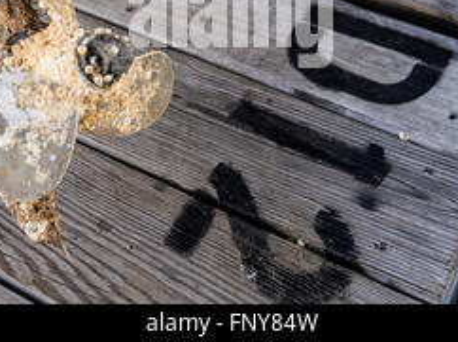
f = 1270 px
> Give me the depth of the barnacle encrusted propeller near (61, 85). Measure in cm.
96 cm
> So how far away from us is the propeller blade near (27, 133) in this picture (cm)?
96 cm
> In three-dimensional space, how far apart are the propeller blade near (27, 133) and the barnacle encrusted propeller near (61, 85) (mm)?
45 mm
